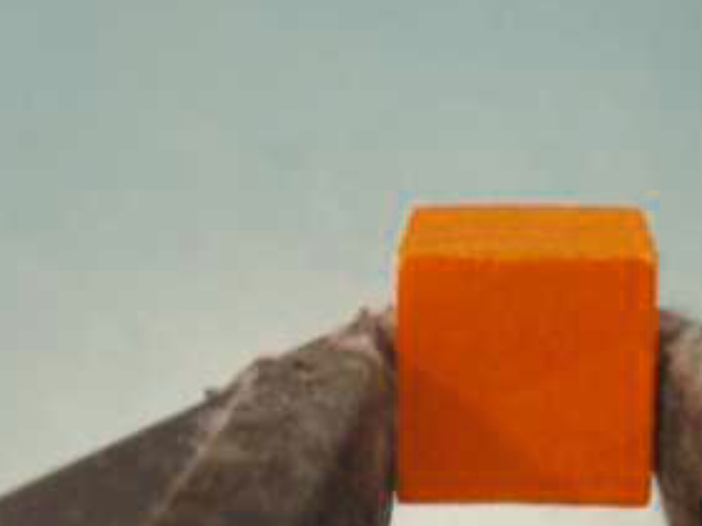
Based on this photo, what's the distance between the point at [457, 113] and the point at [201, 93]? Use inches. 1.9
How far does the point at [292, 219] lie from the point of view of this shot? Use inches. 12.3
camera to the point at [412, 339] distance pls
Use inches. 5.3
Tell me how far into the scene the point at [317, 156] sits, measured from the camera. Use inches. 12.1
